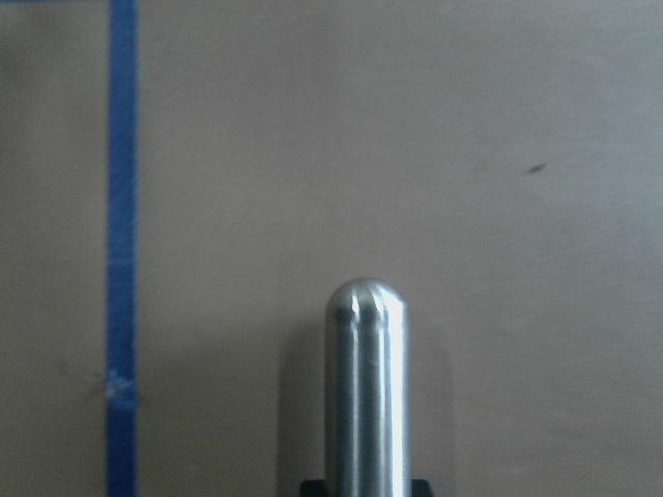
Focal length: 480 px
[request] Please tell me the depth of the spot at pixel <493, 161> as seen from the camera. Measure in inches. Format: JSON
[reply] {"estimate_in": 6.2}
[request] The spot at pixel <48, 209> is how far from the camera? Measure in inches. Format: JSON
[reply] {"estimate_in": 6.2}
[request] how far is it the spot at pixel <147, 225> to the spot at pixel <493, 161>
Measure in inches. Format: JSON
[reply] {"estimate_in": 4.5}
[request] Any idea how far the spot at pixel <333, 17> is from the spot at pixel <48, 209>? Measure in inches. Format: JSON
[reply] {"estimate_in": 4.5}
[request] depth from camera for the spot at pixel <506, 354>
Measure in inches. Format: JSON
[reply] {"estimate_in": 6.1}
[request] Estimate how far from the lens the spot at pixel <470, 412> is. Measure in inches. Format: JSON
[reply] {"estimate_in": 6.1}
